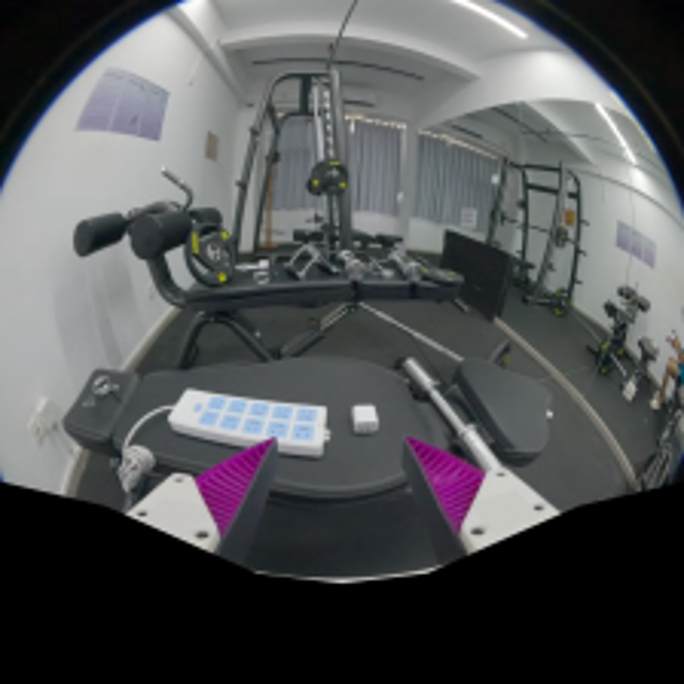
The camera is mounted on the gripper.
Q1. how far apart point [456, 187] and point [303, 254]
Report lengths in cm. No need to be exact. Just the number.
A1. 464

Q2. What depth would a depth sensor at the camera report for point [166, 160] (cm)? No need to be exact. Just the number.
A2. 127

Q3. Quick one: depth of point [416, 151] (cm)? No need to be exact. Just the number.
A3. 365

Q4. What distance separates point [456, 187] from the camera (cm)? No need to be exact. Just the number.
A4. 416

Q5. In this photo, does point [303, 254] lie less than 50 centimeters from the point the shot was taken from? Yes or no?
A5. No

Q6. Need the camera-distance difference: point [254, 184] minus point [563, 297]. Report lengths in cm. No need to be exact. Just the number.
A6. 69

